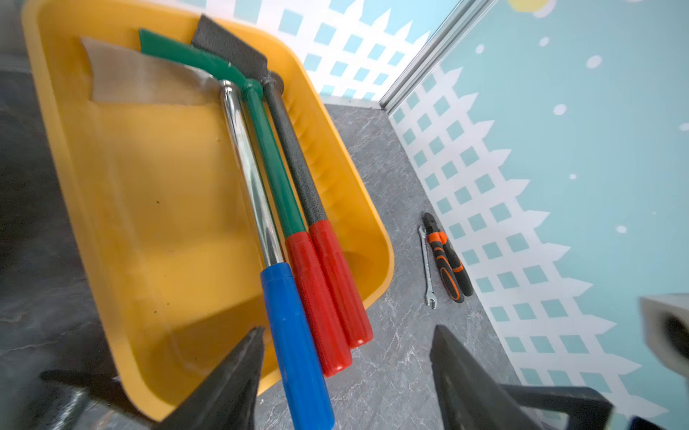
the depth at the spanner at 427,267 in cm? 42.3 cm.
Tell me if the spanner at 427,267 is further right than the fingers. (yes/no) Yes.
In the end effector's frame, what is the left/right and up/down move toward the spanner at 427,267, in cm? Right: 14.2 cm; down: 18.9 cm.
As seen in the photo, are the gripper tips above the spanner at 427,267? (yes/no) No.
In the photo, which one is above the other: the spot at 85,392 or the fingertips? The fingertips.
